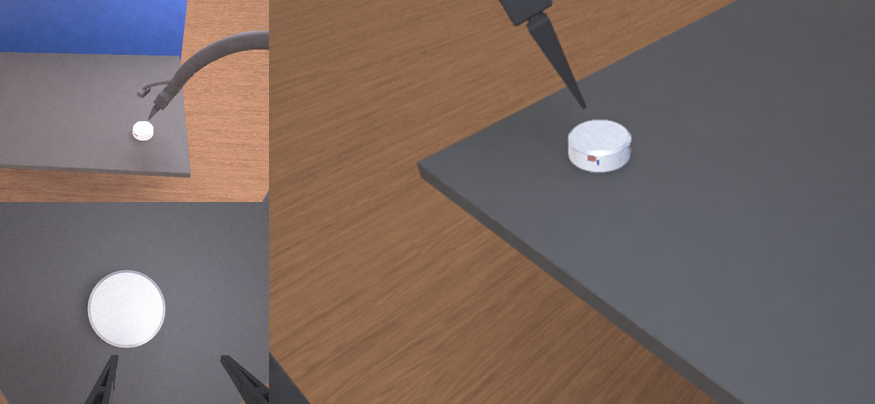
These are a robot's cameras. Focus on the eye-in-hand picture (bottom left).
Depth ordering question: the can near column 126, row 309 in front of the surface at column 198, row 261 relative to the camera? yes
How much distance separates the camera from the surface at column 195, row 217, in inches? 9.0 inches, roughly.
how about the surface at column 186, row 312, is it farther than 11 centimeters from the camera yes
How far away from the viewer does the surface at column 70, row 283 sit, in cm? Around 21.5 centimeters.
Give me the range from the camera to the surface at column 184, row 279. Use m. The camera is 0.223 meters from the surface at column 184, row 279.
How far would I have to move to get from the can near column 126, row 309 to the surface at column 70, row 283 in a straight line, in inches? About 3.4 inches apart.
